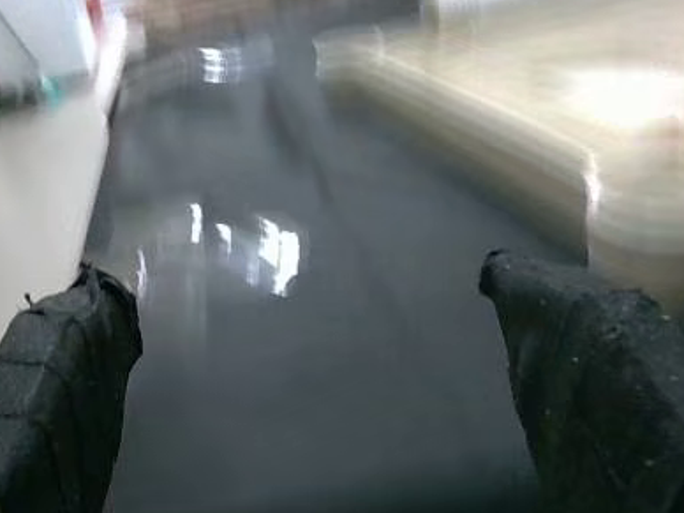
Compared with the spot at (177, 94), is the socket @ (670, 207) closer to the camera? yes
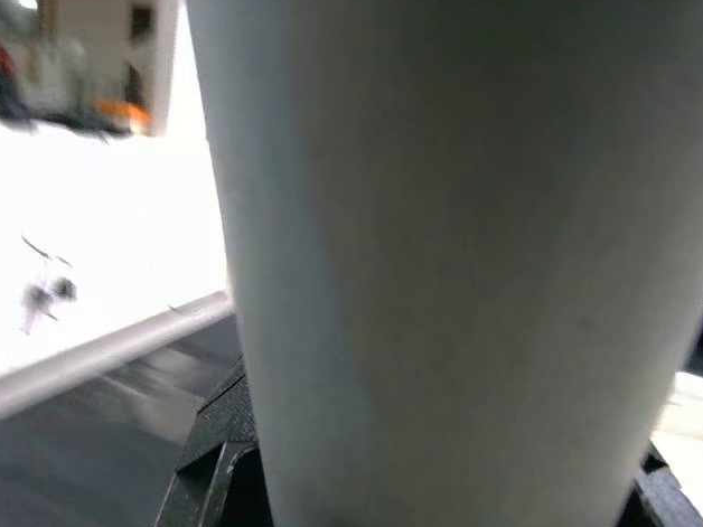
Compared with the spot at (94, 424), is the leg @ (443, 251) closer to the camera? yes
